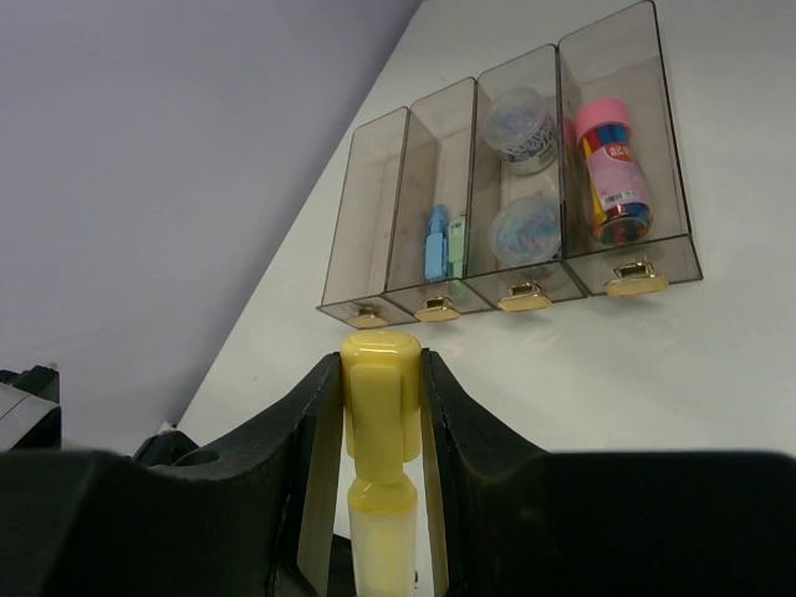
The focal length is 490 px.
The distance between the camera and the yellow cap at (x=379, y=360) comes out to 13.9 centimeters.
